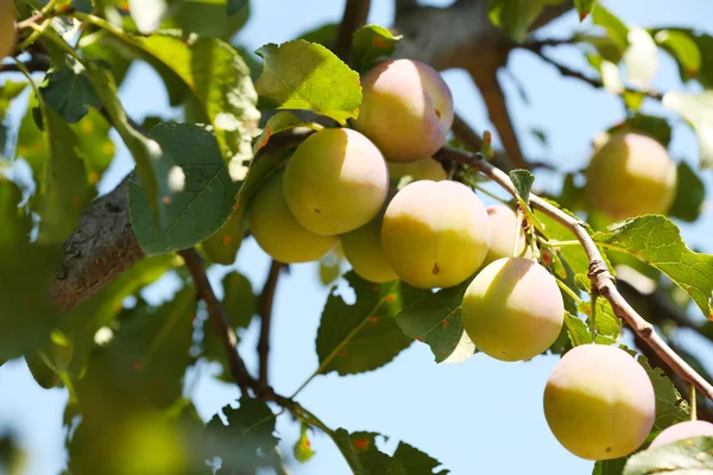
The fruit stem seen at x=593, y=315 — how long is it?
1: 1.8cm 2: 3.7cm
1: 1.8cm
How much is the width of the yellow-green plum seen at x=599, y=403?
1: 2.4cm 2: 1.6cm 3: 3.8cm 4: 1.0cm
3: 3.8cm
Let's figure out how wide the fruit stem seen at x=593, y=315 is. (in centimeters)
0.2cm
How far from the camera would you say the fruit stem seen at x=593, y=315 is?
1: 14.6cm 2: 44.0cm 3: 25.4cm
2: 44.0cm
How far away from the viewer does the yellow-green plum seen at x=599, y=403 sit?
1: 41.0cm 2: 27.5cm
1: 41.0cm
